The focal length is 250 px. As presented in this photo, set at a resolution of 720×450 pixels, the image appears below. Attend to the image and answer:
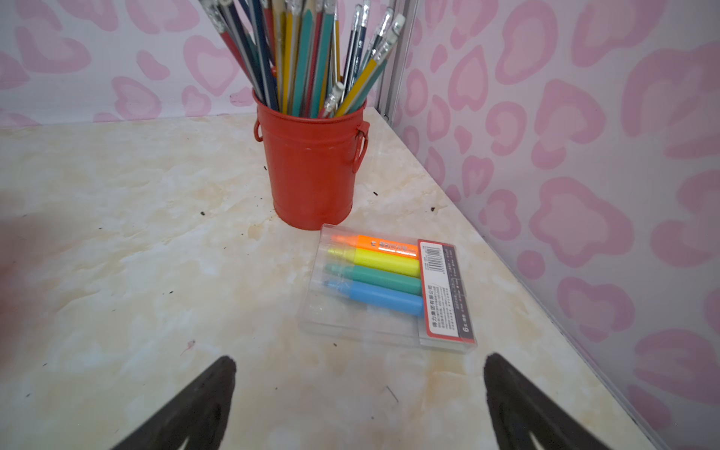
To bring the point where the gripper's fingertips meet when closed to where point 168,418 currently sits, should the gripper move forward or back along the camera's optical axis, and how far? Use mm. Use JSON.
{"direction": "back", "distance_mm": 29}

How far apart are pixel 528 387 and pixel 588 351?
0.284 metres

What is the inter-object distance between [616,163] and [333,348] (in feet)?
0.940

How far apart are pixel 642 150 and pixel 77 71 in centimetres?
63.5

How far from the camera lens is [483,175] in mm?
352

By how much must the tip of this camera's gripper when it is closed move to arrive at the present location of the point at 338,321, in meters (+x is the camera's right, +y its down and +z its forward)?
(-0.015, 0.024, 0.113)

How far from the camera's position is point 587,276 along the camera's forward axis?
0.842 ft

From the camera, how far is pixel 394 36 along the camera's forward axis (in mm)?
154

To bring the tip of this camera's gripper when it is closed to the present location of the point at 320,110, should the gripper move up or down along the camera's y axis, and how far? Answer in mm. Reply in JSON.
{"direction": "up", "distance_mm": 132}

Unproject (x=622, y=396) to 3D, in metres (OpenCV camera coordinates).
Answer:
(0.259, 0.157, 0.246)

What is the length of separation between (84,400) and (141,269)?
0.091 meters

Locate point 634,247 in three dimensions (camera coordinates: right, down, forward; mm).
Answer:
(243, 18, 222)

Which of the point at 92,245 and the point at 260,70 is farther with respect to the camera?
the point at 92,245

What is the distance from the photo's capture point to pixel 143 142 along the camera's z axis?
1.085 ft

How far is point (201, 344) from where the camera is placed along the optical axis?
7.32 inches

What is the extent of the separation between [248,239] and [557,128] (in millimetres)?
332

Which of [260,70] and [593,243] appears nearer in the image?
[260,70]

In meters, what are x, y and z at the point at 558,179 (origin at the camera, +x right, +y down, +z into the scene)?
(0.212, -0.046, 0.266)

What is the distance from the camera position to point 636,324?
228mm

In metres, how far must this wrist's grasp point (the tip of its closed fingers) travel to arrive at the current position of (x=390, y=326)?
0.123

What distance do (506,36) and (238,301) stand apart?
385 millimetres

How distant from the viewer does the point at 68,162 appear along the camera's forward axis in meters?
0.291

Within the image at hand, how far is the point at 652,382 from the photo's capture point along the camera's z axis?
22.3cm

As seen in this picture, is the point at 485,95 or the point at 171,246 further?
the point at 485,95

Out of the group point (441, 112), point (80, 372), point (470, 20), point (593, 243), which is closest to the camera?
point (80, 372)

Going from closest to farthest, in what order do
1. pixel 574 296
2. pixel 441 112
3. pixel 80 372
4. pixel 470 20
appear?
pixel 80 372 → pixel 574 296 → pixel 470 20 → pixel 441 112

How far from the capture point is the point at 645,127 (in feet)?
0.667
